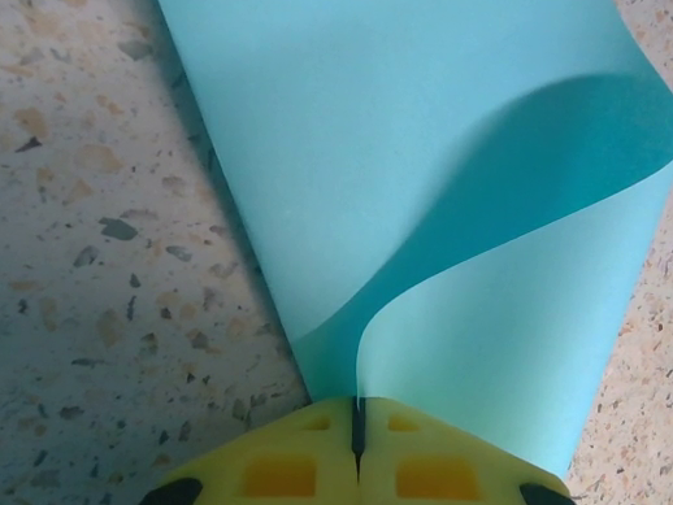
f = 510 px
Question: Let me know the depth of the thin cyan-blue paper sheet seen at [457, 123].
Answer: Around 10 cm.

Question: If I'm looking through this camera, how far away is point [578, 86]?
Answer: Around 11 cm.

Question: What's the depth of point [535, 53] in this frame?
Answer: Around 10 cm.

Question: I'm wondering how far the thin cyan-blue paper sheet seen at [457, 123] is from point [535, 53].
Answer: Around 3 cm.

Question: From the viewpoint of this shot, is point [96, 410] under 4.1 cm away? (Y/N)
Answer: N.

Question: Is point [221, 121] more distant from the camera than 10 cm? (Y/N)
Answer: N.

